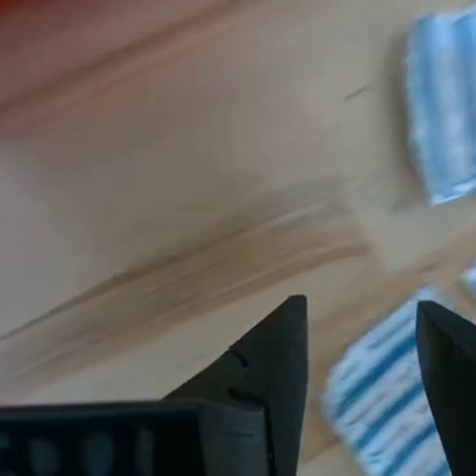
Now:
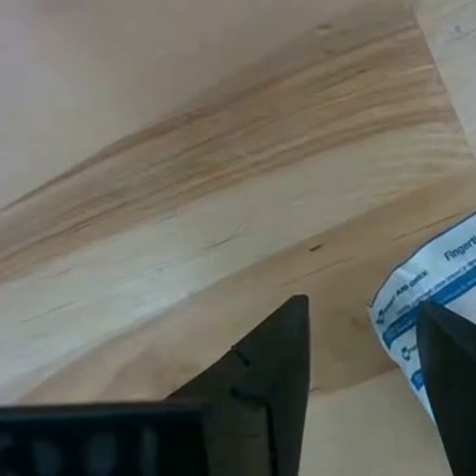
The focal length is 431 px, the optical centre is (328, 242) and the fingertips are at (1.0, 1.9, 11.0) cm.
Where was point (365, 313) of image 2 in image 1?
[318, 402]
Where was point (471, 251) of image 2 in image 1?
[387, 342]
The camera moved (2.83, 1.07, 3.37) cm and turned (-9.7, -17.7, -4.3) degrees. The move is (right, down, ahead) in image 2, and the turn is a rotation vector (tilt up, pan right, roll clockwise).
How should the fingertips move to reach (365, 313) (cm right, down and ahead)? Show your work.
In image 1: (318, 402)
Lens distortion: small
Corrected for the turn = (318, 402) rotated by (9.7, 17.7, 4.3) degrees = (443, 331)
Parallax in x = 443 - 365 = 78 px
Pixels from centre = 443 - 328 = 115 px
Depth = (focal length × move right - pixels from centre × move ahead) / parallax = (431 × 2.83 - 115 × 3.37) / 78 = (1219.73 - 387.55) / 78 = 832.18 / 78 = 10.7 cm
Right of the camera = (x - centre x) × depth / focal length = (365 - 328) × 10.7 / 431 = 0.9 cm
Down from the camera = (y - centre y) × depth / focal length = (313 - 242) × 10.7 / 431 = 1.8 cm
Offset = (right, down, depth) - fingertips = (0.9, 1.8, 10.7) - (1.0, 1.9, 11.0) = (-0.1, -0.1, -0.3) cm
Would the fingertips close on that exact spot? yes
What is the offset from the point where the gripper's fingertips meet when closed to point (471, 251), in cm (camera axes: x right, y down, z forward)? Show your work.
In image 1: (387, 342)
Lens distortion: small
Corrected for the turn = (387, 342) rotated by (9.7, 17.7, 4.3) degrees = (524, 282)
Parallax in x = 524 - 471 = 53 px
Pixels from centre = 524 - 328 = 196 px
Depth = (focal length × move right - pixels from centre × move ahead) / parallax = (431 × 2.83 - 196 × 3.37) / 53 = (1219.73 - 660.52) / 53 = 559.21 / 53 = 10.6 cm
Right of the camera = (x - centre x) × depth / focal length = (471 - 328) × 10.6 / 431 = 3.5 cm
Down from the camera = (y - centre y) × depth / focal length = (251 - 242) × 10.6 / 431 = 0.2 cm
Offset = (right, down, depth) - fingertips = (3.5, 0.2, 10.6) - (1.0, 1.9, 11.0) = (2.5, -1.7, -0.4) cm
Would the fingertips close on that exact spot? maybe
